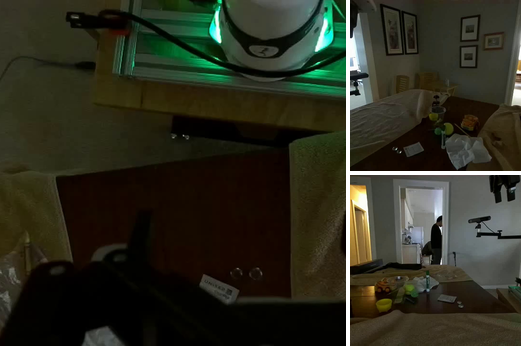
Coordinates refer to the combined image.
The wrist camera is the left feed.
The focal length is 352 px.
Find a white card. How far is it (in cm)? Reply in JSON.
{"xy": [219, 288], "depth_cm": 58.6}
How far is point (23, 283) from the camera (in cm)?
65.3
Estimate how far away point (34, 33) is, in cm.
152.0
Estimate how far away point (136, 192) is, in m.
0.615
